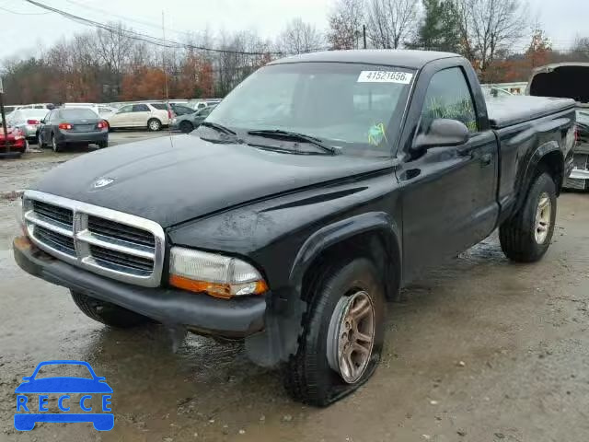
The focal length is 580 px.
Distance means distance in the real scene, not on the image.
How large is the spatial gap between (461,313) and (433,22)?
56921 mm

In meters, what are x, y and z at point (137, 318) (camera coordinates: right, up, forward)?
(-1.08, -0.67, 3.96)

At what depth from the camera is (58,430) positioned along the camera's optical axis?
296 cm

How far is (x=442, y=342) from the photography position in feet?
13.0

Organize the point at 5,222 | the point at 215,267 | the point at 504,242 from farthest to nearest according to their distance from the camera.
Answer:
1. the point at 5,222
2. the point at 504,242
3. the point at 215,267

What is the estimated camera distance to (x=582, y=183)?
9.14 meters

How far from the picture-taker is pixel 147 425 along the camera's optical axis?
2988 mm

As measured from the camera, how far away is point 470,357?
12.2 feet

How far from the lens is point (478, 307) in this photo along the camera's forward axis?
4625 millimetres

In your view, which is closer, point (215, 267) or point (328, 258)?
point (215, 267)

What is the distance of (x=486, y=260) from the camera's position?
19.4 ft

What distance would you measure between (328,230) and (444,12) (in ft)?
194

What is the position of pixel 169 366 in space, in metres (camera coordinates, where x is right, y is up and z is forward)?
(-0.79, -0.92, 3.66)

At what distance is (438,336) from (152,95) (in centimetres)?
5985

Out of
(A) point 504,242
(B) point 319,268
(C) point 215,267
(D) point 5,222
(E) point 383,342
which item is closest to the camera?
(C) point 215,267

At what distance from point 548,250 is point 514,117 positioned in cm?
196

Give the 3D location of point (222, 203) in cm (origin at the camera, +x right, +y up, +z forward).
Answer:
(-33, 8, 266)

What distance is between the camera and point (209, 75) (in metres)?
60.4

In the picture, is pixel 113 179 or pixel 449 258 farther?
pixel 449 258

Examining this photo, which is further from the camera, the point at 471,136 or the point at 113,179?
the point at 471,136

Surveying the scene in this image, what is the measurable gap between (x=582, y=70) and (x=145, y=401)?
973 centimetres

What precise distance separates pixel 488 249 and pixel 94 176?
4.57m

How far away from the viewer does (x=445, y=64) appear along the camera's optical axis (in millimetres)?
4188
